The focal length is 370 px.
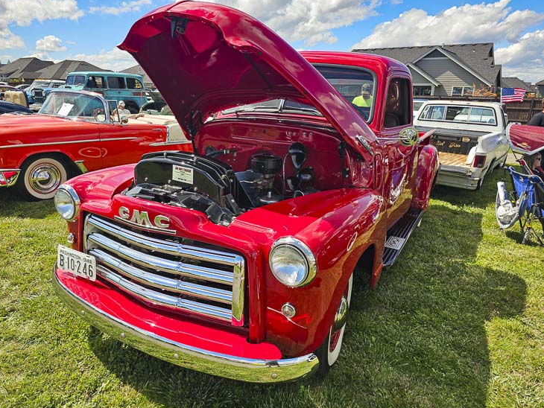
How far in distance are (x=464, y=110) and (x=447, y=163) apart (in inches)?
97.2

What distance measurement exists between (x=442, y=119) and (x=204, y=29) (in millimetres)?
7666

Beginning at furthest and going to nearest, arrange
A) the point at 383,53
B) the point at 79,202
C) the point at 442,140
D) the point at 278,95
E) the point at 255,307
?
the point at 383,53 → the point at 442,140 → the point at 278,95 → the point at 79,202 → the point at 255,307

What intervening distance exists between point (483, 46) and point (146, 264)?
32130mm

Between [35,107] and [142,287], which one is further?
[35,107]

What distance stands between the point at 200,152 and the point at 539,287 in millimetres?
3590

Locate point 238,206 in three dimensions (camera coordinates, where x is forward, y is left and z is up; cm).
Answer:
(260, 23, -2)

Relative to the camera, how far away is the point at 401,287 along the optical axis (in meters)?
3.48

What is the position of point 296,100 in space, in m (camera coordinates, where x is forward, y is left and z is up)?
(2.82, -0.19, 0.79)

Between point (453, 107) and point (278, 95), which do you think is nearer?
point (278, 95)

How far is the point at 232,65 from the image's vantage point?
268 centimetres

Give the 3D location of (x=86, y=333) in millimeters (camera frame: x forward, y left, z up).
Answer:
(2655, 1333, -931)

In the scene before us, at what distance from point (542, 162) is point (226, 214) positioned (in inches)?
231

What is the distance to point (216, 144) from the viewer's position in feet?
10.9

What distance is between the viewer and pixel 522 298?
341 centimetres

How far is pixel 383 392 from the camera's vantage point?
2.25m

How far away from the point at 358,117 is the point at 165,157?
4.42ft

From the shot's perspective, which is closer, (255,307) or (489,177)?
(255,307)

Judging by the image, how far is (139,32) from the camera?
2346 millimetres

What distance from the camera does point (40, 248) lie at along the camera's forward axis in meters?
3.88

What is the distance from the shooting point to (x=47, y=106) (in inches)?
244

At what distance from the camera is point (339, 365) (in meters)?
2.45

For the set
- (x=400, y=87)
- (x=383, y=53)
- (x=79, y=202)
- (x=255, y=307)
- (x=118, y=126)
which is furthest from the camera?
(x=383, y=53)
